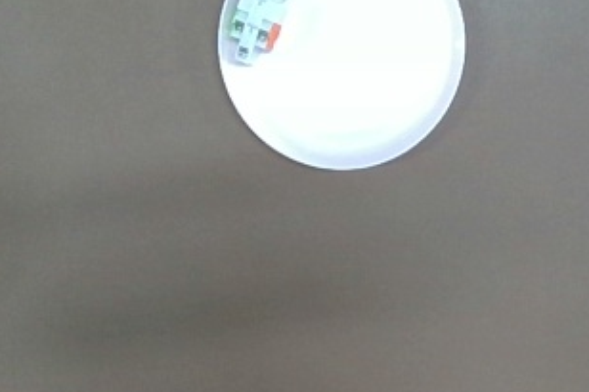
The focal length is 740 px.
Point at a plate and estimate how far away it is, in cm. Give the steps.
Position in the image: (354, 83)
Opposite edges: (218, 43), (463, 43)
Apparent span = 463 - 218 = 245 px
Real span ≈ 18.3 cm
Distance from the camera = focal length · real span / apparent span = 740 · 18.3 / 245 = 55.3 cm
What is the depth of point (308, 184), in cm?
59.2
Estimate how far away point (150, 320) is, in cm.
62.3
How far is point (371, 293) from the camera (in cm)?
61.2
